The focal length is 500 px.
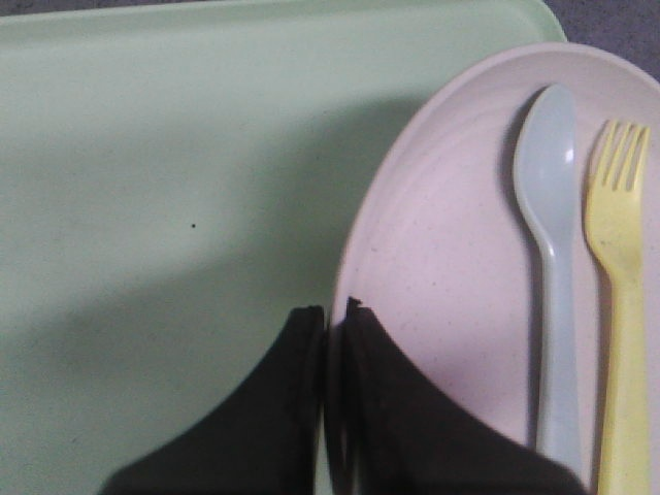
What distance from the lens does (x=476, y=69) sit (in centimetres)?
14.4

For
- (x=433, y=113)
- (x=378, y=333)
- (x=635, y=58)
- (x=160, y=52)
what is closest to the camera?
(x=378, y=333)

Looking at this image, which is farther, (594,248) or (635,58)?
(635,58)

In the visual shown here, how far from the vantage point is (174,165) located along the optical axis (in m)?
0.212

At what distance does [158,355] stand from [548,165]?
0.160m

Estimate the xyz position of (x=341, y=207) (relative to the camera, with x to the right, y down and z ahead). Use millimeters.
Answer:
(5, -8, 231)

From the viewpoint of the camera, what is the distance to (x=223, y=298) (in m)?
0.204

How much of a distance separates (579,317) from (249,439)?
0.166 m

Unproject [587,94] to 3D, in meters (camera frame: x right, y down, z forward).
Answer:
(0.093, -0.047, 0.185)

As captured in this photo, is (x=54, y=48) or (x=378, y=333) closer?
(x=378, y=333)

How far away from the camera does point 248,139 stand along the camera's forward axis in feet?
0.743

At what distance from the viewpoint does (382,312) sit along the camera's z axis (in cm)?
15.3

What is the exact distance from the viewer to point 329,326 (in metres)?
0.117

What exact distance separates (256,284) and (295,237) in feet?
0.087

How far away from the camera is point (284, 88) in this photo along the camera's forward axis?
24.1 centimetres

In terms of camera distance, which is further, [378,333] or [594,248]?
[594,248]

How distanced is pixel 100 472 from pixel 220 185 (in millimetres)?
114

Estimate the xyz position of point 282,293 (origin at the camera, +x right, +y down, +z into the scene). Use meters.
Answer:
(-0.020, 0.029, 0.212)

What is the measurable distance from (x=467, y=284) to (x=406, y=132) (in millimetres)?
64

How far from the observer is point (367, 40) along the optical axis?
268mm

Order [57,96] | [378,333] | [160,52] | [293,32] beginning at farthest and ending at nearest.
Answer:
[293,32]
[160,52]
[57,96]
[378,333]

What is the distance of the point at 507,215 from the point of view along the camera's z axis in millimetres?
183

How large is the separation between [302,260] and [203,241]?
0.138 feet
